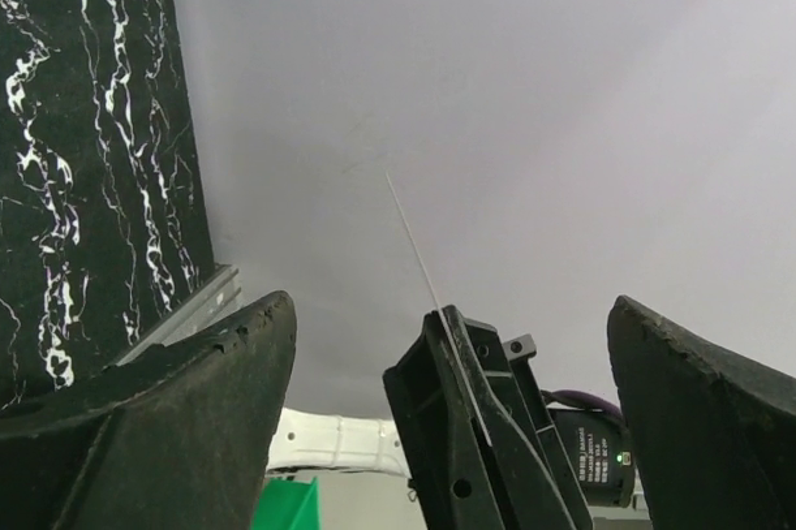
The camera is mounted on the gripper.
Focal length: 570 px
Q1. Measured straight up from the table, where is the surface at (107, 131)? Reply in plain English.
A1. Relative to the table, the height of the surface at (107, 131) is 0.0 inches.

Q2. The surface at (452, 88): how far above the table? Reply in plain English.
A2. The surface at (452, 88) is 12.4 inches above the table.

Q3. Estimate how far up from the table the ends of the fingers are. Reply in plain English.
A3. The fingertips are 14.3 inches off the table.

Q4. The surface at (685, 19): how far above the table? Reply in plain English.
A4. Relative to the table, the height of the surface at (685, 19) is 22.6 inches.

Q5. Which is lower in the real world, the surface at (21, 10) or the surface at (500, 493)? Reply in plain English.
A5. Of the surface at (21, 10) and the surface at (500, 493), the surface at (21, 10) is lower.

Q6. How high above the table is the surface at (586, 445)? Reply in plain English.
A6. Measured up from the table, the surface at (586, 445) is at 16.9 inches.

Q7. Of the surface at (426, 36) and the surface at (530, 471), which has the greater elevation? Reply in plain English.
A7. The one that's higher is the surface at (530, 471).

